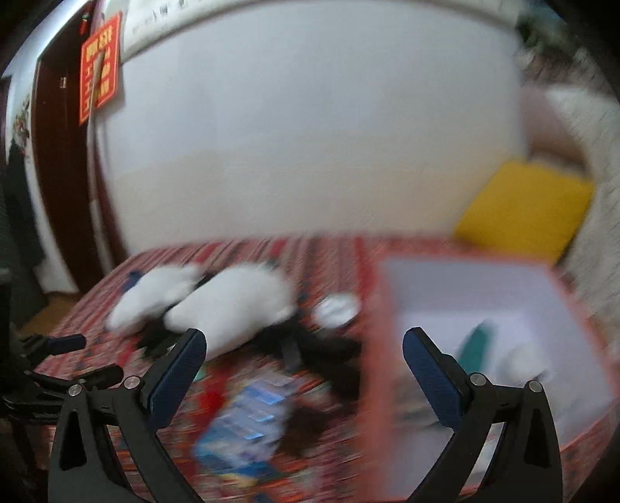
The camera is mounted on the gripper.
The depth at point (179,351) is 84 mm.
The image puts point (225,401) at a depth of 280 mm.
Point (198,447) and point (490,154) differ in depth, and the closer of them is point (198,447).
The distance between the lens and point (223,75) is 553 mm.
